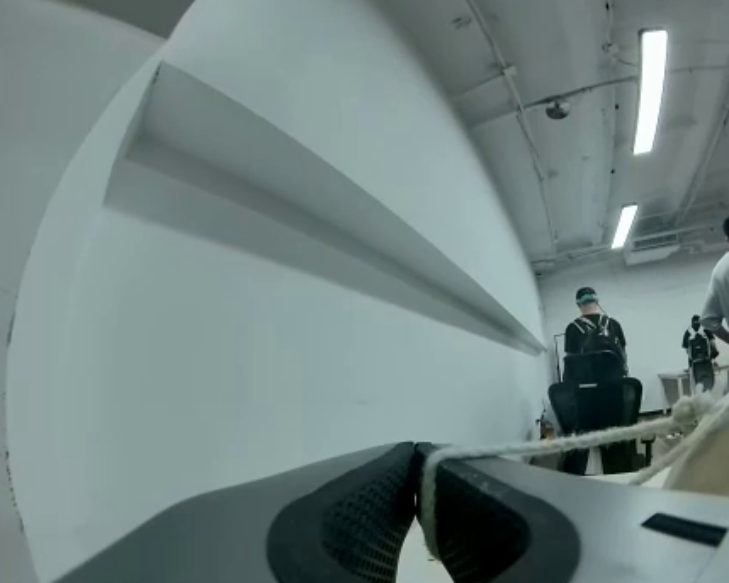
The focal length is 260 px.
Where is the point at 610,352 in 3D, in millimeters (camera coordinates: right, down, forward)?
(1281, 299, 950)

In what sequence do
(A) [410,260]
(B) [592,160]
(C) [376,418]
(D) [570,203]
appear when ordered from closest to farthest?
(C) [376,418], (A) [410,260], (B) [592,160], (D) [570,203]

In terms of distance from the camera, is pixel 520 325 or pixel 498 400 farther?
pixel 520 325

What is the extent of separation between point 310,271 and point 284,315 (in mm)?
129

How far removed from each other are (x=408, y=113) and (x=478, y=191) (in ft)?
2.946

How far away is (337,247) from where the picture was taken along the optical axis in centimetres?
69.7

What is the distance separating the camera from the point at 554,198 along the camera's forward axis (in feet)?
9.643

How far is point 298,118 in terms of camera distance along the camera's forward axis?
43.7 centimetres

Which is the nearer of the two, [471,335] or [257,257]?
[257,257]

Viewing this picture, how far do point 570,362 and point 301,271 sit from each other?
4.857ft

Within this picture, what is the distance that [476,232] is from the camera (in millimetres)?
1252

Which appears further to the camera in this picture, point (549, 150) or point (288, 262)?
point (549, 150)

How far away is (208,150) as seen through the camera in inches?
16.92

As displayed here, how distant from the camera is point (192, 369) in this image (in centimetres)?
37.6

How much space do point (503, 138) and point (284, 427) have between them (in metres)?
2.777

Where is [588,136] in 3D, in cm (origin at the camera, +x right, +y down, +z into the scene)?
(234.8, -180.3, 197.2)

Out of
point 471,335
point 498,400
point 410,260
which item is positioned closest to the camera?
point 410,260

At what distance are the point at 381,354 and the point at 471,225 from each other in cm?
84.7

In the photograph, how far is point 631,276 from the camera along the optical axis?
3.459 meters

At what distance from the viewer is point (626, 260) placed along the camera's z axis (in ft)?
11.293

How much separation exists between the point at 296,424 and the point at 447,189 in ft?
3.309

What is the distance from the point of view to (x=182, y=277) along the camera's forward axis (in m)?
0.398

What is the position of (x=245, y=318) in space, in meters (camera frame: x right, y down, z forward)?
(-0.222, 0.047, 0.467)
